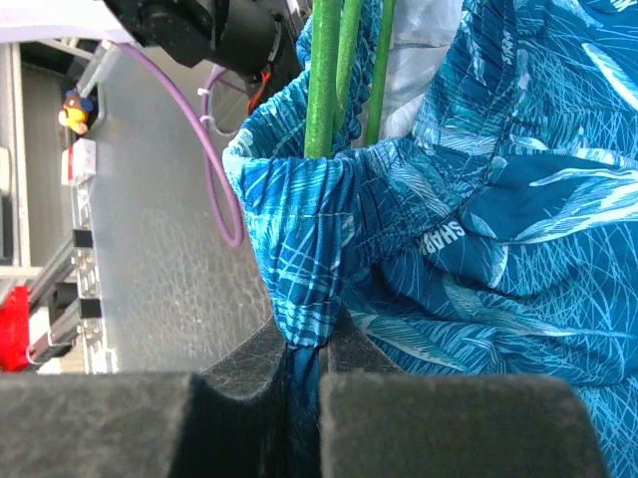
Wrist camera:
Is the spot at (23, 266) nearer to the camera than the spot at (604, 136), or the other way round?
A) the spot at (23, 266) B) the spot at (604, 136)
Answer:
B
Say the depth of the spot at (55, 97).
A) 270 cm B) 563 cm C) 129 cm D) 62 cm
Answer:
A
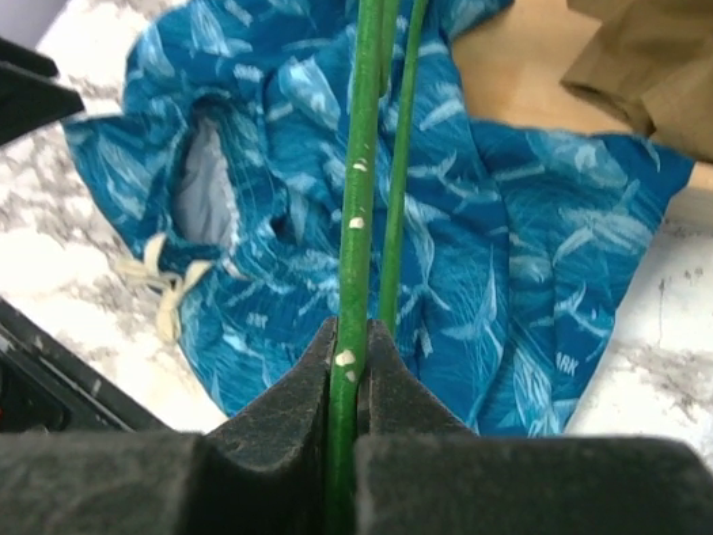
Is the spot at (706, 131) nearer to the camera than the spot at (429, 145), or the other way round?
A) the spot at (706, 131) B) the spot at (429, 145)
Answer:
A
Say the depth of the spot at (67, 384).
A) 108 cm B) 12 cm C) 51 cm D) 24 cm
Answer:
C
